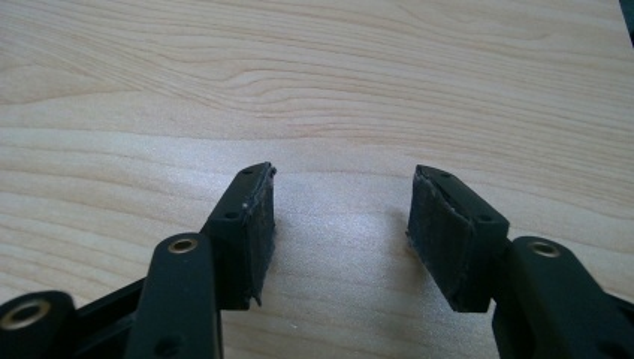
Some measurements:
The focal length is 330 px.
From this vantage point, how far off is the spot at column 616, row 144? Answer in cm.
13.0
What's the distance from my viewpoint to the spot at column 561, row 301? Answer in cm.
5.1
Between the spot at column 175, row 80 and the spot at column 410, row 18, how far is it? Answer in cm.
12.0
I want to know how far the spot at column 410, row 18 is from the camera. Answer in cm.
16.7
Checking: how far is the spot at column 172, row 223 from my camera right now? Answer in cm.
11.0
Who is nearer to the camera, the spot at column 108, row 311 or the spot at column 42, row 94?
spot at column 108, row 311
